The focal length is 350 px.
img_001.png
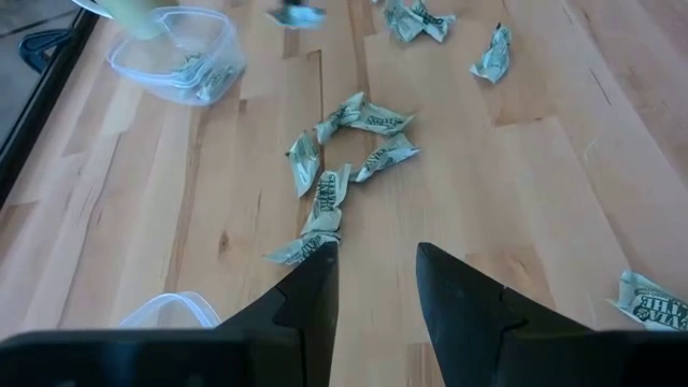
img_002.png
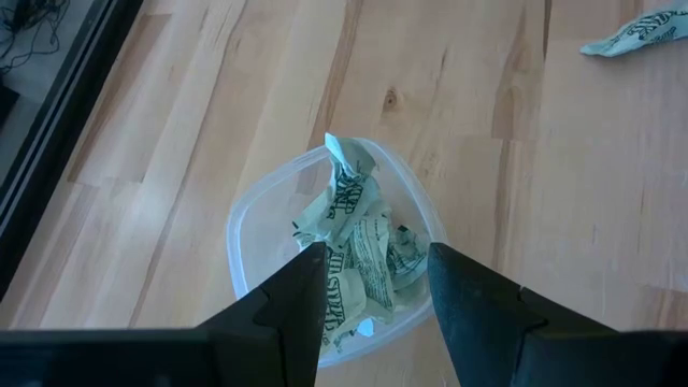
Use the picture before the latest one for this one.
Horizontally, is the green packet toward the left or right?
right
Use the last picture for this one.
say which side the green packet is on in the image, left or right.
right
